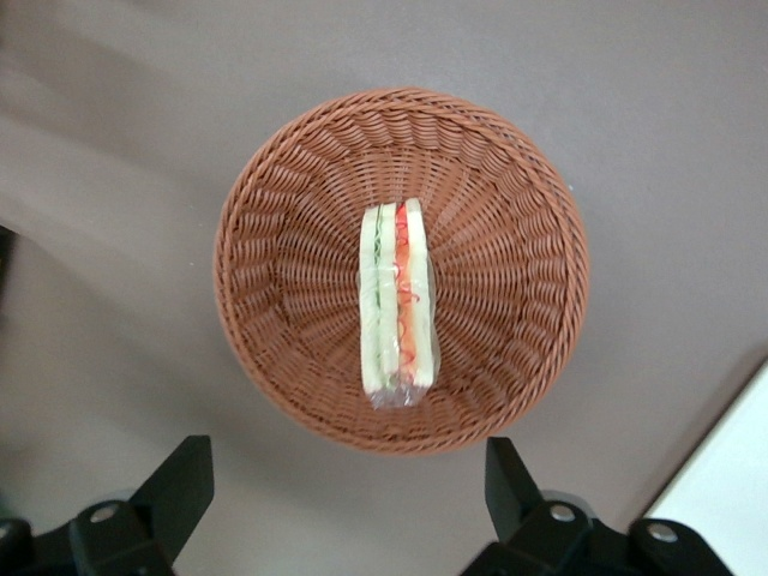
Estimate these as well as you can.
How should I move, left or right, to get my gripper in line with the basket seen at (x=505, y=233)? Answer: right
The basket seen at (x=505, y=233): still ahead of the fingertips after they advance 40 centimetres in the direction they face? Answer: No
